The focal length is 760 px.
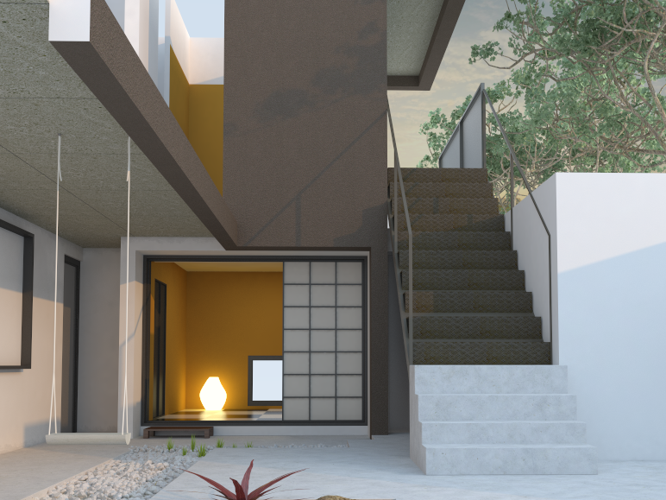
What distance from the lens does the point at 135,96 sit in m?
3.76

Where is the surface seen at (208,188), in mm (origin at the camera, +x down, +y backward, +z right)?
(-477, -6087, -981)

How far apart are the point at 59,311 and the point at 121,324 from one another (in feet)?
2.27

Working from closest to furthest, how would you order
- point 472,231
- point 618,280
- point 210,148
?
1. point 618,280
2. point 472,231
3. point 210,148

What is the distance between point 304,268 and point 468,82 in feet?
44.3

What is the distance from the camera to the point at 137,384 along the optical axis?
8.34 metres

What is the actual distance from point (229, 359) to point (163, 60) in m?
4.68

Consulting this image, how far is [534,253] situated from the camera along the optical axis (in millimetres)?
6601

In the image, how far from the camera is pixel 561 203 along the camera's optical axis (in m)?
6.02

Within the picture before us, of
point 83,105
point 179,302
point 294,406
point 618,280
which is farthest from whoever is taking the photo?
point 179,302

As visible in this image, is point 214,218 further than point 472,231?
No

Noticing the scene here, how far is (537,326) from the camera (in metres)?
6.29

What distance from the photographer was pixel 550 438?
5.20 metres

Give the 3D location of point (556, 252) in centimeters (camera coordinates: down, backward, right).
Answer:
(2, -597, 175)

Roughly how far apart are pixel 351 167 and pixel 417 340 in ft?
8.54

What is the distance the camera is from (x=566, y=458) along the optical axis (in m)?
4.98

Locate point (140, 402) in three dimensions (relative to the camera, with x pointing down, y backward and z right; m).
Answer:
(1.71, -8.44, -2.16)

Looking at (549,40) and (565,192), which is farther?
(549,40)

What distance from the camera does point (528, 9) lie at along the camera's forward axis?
8685 mm

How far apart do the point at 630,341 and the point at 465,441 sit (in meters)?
1.67

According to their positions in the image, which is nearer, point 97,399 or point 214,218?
point 214,218

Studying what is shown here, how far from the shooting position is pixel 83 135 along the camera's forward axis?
15.5 ft

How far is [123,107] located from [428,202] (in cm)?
462
